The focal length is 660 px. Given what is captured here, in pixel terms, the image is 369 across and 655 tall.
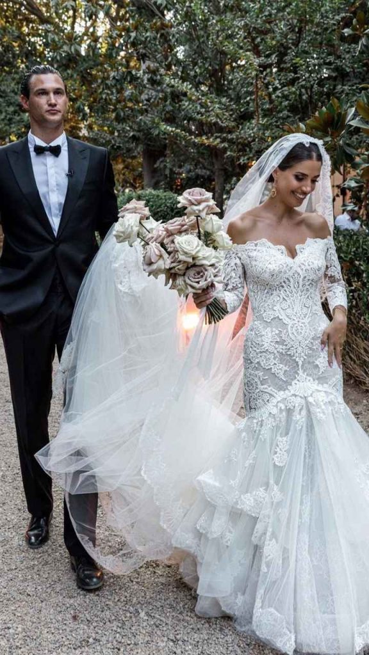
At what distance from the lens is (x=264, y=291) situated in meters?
2.98

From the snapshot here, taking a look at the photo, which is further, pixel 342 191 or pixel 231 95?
pixel 231 95

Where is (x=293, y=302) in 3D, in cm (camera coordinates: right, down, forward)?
(49, -11, 295)

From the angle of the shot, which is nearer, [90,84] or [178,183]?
[90,84]

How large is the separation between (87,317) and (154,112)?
372 inches

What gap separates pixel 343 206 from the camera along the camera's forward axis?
6.54m

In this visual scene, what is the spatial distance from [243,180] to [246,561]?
6.16ft

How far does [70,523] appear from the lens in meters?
3.17

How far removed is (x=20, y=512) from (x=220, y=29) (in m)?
7.17

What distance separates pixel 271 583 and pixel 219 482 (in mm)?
461

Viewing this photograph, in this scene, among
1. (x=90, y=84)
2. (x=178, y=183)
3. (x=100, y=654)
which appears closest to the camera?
(x=100, y=654)

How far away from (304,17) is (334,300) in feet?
18.9

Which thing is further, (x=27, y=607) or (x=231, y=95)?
(x=231, y=95)

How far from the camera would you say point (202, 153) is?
41.9 ft

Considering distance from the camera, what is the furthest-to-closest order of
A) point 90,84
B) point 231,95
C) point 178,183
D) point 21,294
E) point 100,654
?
point 178,183 > point 90,84 > point 231,95 > point 21,294 > point 100,654

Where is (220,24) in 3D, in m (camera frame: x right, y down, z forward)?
(0.46, -3.88, 8.47)

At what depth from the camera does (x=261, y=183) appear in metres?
3.21

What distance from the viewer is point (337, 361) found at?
3000 millimetres

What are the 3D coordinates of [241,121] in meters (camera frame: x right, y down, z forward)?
(0.85, -3.10, 9.98)

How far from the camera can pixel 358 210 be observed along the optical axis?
6.29 m

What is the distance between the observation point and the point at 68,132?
56.5 feet

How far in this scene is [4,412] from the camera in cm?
633

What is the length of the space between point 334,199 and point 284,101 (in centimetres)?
204
